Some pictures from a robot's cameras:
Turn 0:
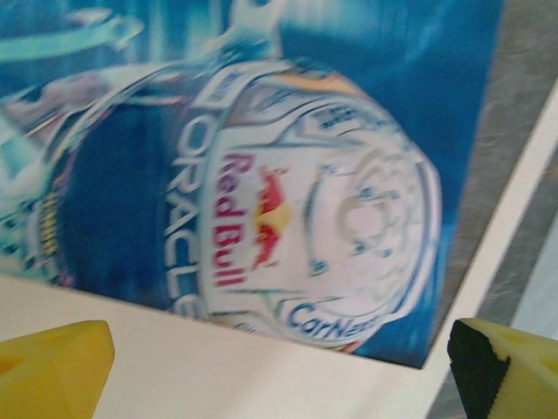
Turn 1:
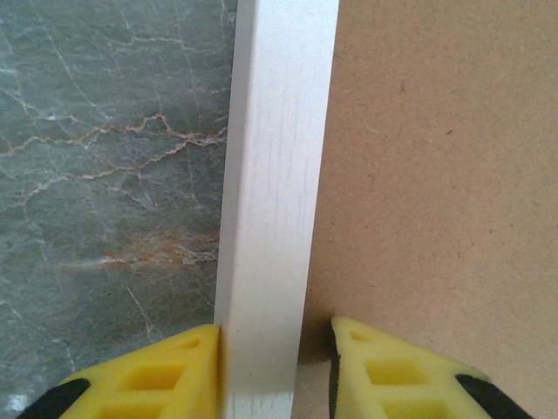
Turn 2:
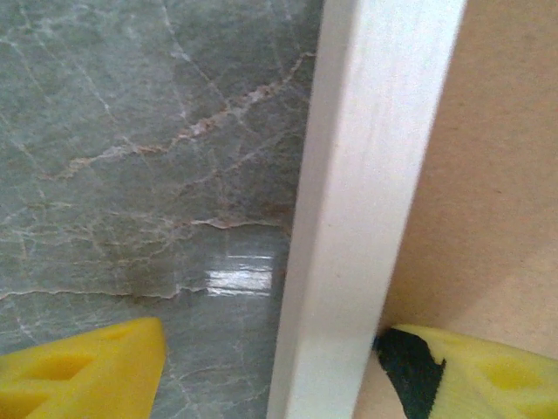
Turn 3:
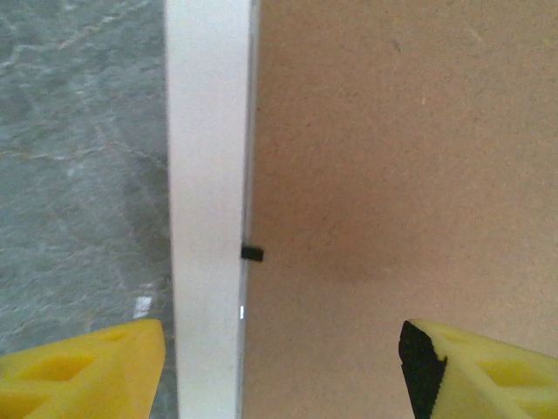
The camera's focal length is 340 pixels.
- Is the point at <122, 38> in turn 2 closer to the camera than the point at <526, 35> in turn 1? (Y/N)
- Y
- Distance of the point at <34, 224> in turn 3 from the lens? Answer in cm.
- 10.8 cm
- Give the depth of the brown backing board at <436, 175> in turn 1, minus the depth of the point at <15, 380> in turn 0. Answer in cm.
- 5.0 cm
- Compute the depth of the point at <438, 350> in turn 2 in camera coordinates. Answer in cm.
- 7.2 cm
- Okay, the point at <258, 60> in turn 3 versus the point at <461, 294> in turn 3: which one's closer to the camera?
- the point at <258, 60> in turn 3
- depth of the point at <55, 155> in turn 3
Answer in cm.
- 10.2 cm
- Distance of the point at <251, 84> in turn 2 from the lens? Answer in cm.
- 8.0 cm
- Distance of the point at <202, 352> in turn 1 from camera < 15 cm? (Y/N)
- Y
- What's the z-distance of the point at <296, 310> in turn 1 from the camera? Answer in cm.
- 8.4 cm
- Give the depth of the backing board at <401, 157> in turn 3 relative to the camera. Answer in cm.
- 11.2 cm
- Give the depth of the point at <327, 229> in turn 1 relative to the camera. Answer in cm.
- 10.7 cm
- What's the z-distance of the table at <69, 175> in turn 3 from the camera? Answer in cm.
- 10.4 cm
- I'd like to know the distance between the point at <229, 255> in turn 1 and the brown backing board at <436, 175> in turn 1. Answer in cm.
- 7.5 cm
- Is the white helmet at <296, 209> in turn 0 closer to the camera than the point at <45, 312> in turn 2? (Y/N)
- N
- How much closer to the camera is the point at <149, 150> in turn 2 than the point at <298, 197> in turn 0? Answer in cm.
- 5.4 cm
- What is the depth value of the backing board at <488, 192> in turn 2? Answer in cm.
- 9.7 cm
